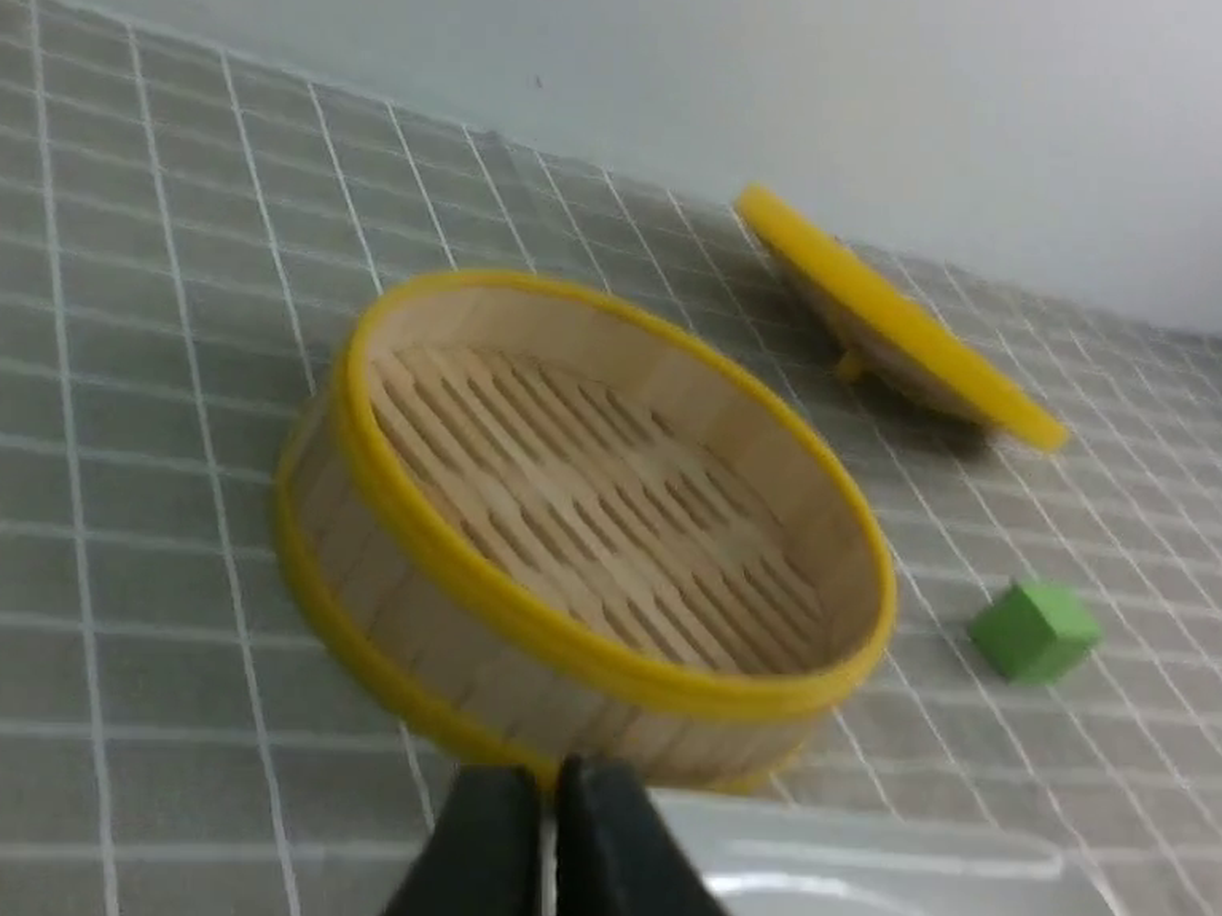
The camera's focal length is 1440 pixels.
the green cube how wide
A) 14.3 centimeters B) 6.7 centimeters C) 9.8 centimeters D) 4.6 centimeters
D
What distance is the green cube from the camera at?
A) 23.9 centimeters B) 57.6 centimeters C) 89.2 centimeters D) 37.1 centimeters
B
